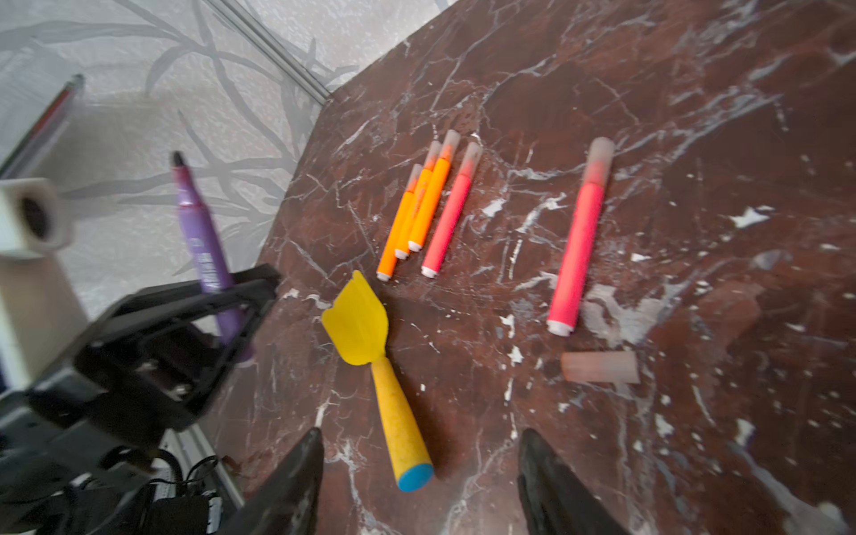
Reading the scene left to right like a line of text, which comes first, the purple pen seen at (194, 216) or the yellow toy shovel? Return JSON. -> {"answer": "the purple pen"}
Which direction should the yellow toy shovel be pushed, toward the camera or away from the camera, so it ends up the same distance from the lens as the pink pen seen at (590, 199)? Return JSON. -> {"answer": "toward the camera"}
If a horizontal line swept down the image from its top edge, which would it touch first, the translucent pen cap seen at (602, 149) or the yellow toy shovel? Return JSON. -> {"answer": "the translucent pen cap"}
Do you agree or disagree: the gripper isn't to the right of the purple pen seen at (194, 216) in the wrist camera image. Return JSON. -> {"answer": "disagree"}
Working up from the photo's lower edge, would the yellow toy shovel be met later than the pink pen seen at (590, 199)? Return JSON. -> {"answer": "no"}
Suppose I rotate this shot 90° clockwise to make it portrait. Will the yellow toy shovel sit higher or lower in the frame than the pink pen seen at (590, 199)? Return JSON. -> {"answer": "higher"}
